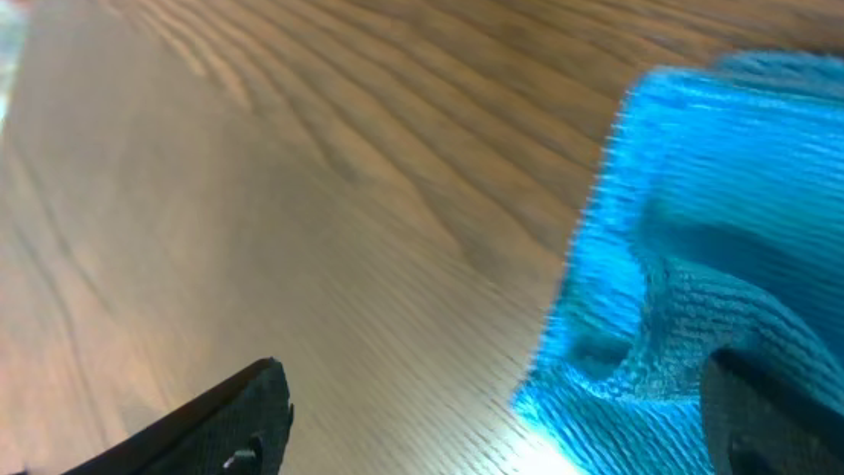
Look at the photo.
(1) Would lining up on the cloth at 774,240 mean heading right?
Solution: Yep.
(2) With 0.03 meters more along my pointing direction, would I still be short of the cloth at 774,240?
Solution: Nope.
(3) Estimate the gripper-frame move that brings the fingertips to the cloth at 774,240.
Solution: Right 0.058 meters; up 0.025 meters; forward 0.016 meters.
